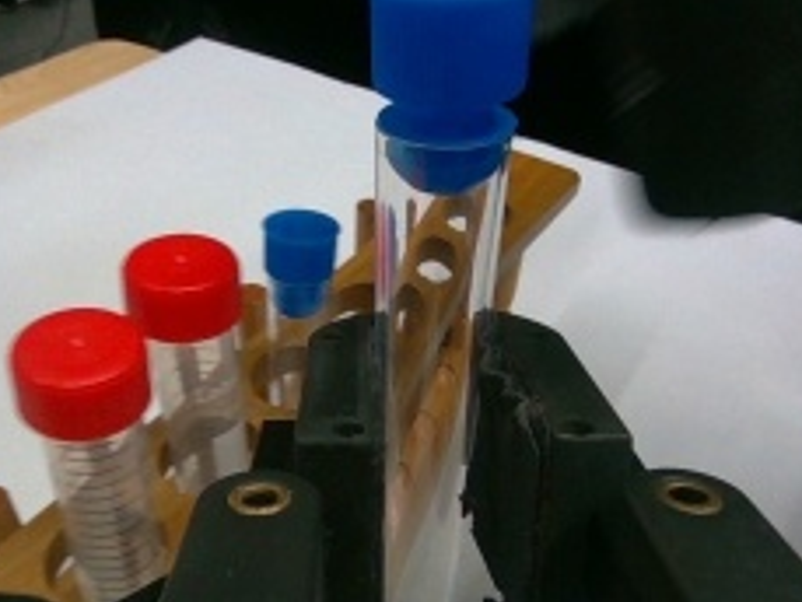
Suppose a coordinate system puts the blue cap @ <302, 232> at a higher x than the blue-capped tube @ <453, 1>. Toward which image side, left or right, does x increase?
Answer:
left
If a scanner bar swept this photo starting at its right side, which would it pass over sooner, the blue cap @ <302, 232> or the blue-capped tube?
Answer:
the blue-capped tube
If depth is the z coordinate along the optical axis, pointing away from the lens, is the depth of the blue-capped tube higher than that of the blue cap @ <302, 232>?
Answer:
no
